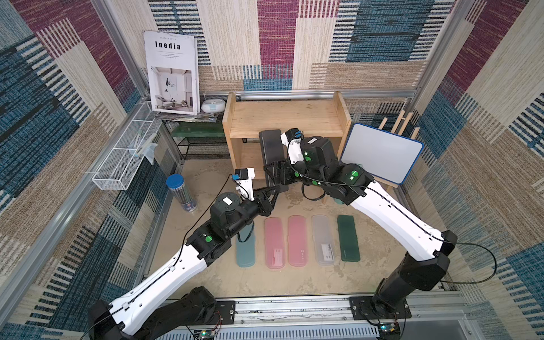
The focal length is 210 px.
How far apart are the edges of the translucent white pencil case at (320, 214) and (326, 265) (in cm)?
21.8
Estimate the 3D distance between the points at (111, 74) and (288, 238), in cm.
90.7
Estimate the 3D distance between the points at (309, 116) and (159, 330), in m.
0.74
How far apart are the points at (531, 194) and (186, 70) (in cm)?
110.6
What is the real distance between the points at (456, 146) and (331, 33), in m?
0.61
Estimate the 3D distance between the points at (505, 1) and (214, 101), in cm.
98.8
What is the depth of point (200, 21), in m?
0.75
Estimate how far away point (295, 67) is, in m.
0.88
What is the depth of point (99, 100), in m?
0.70
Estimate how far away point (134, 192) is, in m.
0.87
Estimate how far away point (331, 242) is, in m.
0.90
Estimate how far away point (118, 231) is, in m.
0.79
